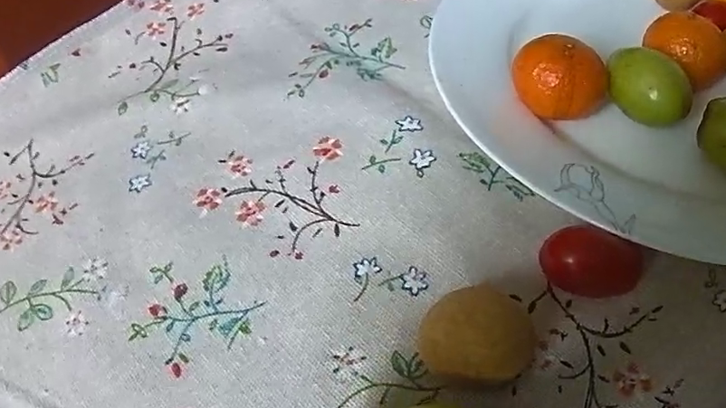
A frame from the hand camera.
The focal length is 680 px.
If I flick the brown fruit seen at column 475, row 336 sideways toward whichever left-or-right border of the image is farthest, does it go left or right?
Left
Claim one: the red fruit seen at column 588, row 261 sits left of the brown fruit seen at column 475, row 336. Claim two: the red fruit seen at column 588, row 261 sits right of the brown fruit seen at column 475, row 336. Which claim is true, the second claim or the first claim?
The second claim
